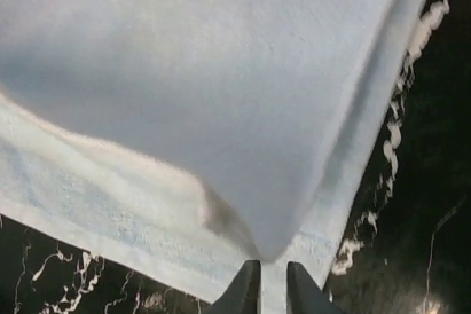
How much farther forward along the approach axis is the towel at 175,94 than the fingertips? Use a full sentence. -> The fingertips would come level with the towel at 175,94 after a forward move of 0.150 meters.
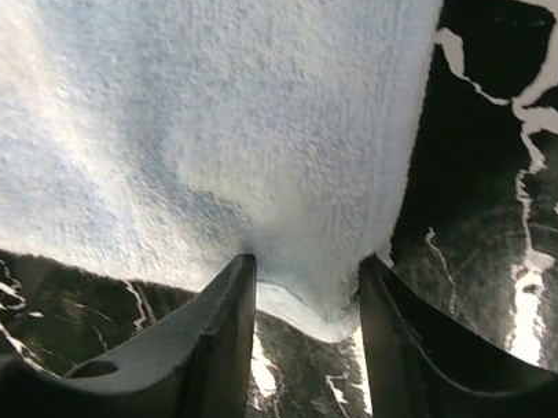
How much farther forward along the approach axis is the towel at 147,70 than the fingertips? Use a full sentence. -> The fingertips would come level with the towel at 147,70 after a forward move of 0.029 meters.
